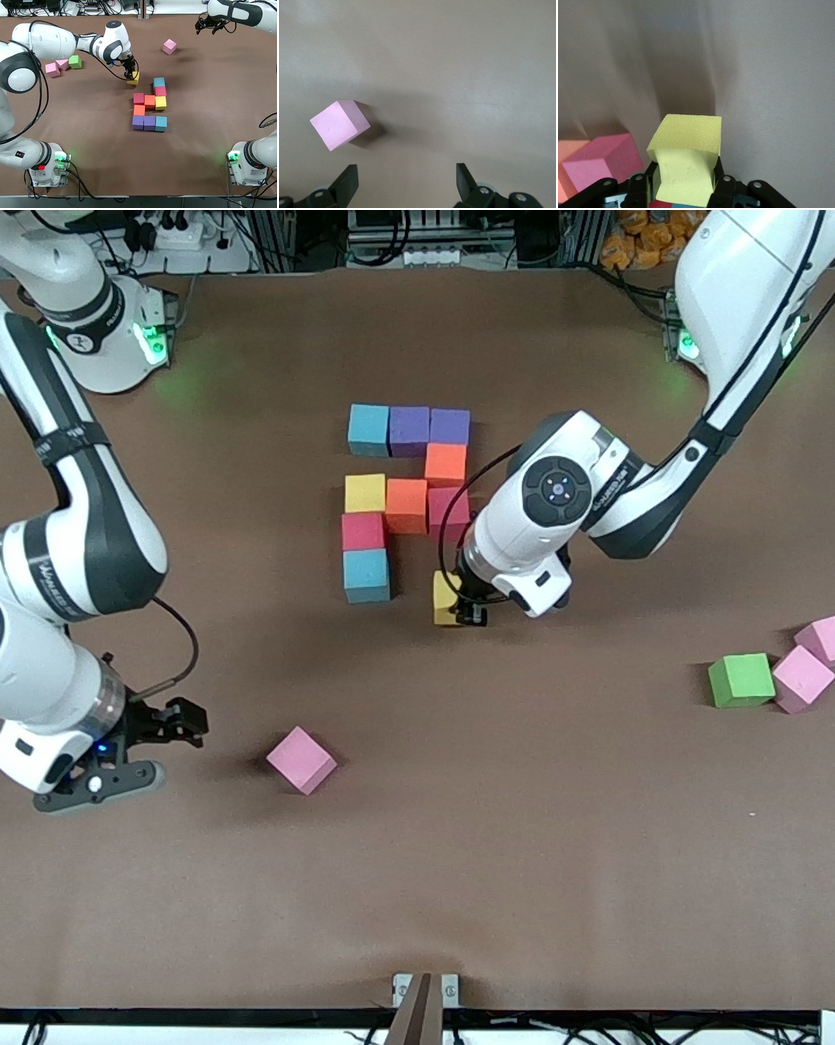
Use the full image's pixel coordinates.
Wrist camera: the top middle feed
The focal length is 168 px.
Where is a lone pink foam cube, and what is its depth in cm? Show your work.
Location: (339, 124)
Opposite edges: (320, 136), (359, 109)
Apparent size = sqrt((359 - 320)^2 + (136 - 109)^2) = 47 px
True size: about 8.0 cm
Distance from the camera = focal length * true size / apparent size = 168 * 8.0 / 47 = 28.6 cm
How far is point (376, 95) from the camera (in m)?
0.33
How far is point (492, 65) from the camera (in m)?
0.31
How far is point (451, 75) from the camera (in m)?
0.32
